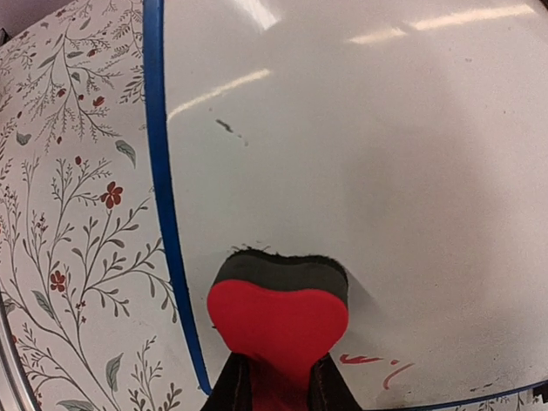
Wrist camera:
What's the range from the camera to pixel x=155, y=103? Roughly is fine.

7 cm.

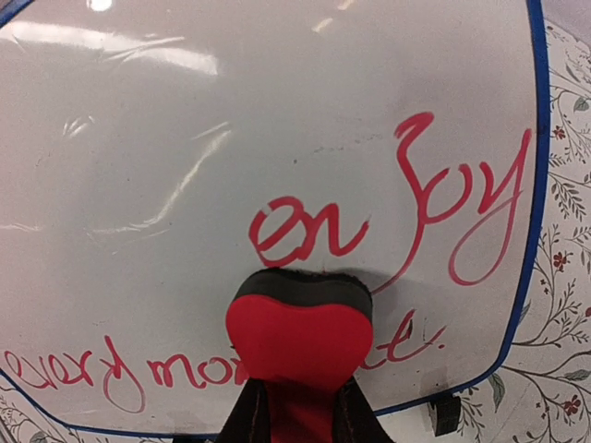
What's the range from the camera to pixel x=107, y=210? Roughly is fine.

8 cm.

